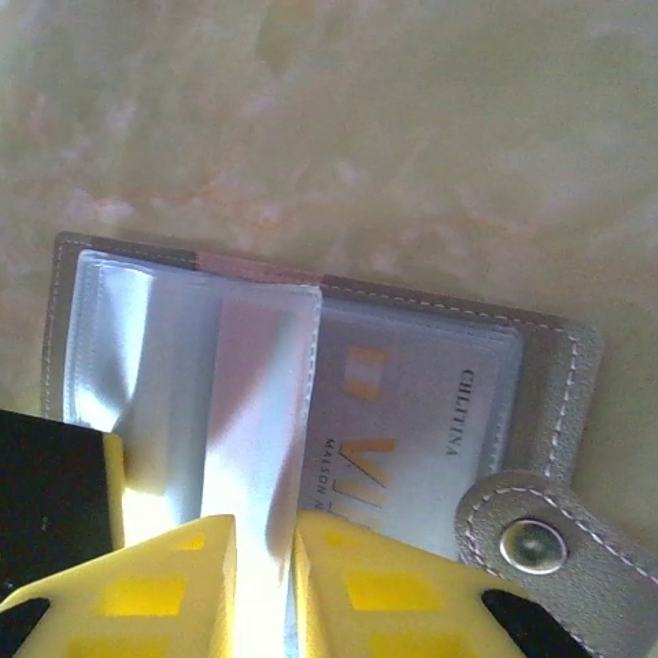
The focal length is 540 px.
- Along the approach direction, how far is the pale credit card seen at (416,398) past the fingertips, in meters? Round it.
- 0.03 meters
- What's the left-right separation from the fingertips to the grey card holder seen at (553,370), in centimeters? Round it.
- right by 6 centimeters
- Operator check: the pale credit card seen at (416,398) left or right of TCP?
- right
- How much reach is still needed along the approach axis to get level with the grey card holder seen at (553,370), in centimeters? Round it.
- 2 centimeters
